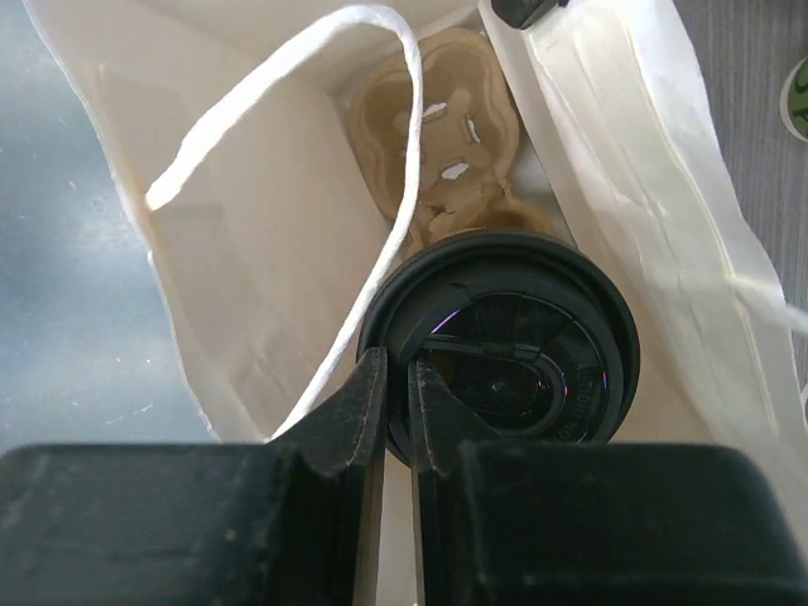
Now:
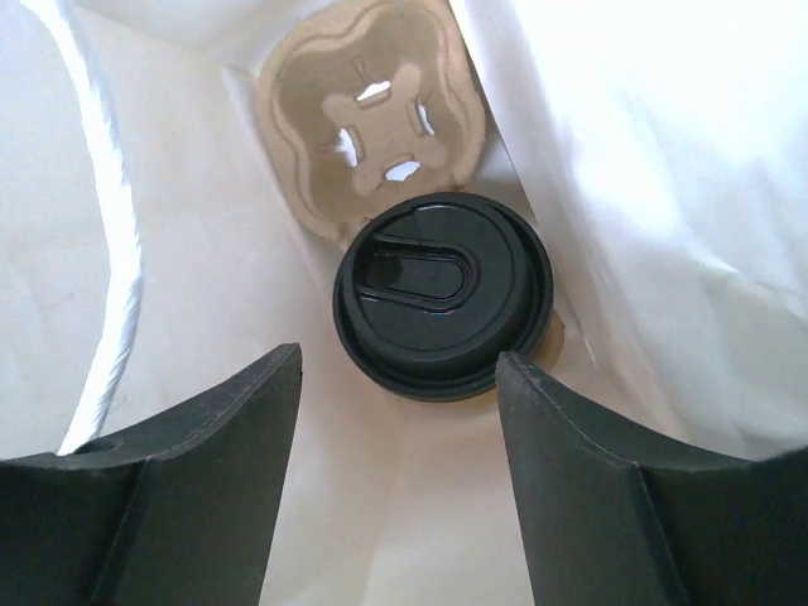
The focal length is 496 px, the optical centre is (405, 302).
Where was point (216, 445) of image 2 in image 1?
on the gripper
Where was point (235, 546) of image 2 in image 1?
on the gripper
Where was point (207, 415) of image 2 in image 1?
on the gripper
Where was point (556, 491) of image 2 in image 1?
on the gripper
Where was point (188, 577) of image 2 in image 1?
on the gripper
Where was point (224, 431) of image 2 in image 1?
on the gripper
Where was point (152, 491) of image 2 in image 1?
on the gripper
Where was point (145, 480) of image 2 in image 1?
on the gripper
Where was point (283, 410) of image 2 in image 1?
on the gripper
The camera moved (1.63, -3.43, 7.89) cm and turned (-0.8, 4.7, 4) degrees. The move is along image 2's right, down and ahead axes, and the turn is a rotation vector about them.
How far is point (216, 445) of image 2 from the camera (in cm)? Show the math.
Match in image 1: it moves with the camera, so can't triangulate
Depth ≈ 8.4 cm
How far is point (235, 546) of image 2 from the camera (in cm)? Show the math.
Match in image 1: it moves with the camera, so can't triangulate
Depth ≈ 9.4 cm
